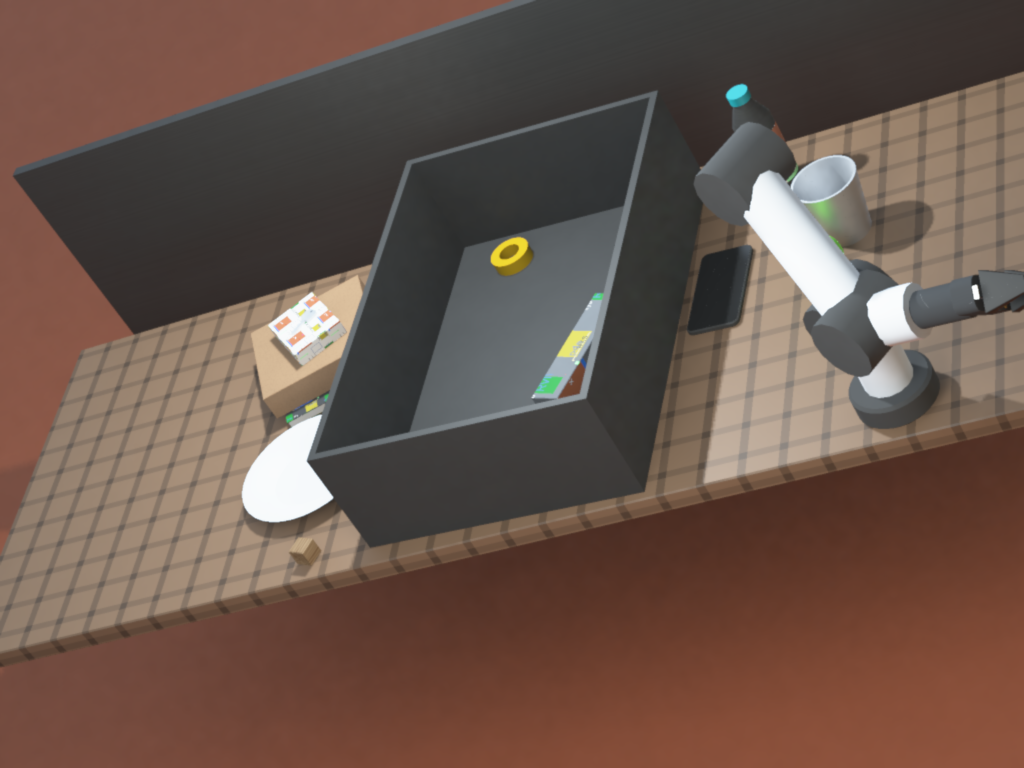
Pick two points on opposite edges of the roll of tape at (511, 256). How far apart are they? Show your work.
True size ~ 5.7 cm
Opposite edges: (495, 268), (528, 245)
Apparent size = sqrt((528 - 495)**2 + (268 - 245)**2) = 40 px
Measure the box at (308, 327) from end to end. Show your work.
True size ~ 8.2 cm
Opposite edges: (285, 345), (330, 311)
Apparent size = sqrt((330 - 285)**2 + (345 - 311)**2) = 56 px
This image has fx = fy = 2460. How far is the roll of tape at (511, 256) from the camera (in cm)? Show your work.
Distance from the camera = focal length * true size / apparent size = 2460 * 5.7 / 40 = 350.6 cm
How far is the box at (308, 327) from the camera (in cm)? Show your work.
Distance from the camera = focal length * true size / apparent size = 2460 * 8.2 / 56 = 360.2 cm
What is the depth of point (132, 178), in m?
3.864
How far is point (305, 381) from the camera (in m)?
3.482
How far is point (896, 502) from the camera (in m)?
3.713
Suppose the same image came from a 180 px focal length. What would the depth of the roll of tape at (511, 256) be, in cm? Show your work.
Distance from the camera = focal length * true size / apparent size = 180 * 5.7 / 40 = 25.6 cm
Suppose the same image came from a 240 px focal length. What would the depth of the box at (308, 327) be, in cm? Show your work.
Distance from the camera = focal length * true size / apparent size = 240 * 8.2 / 56 = 35.1 cm
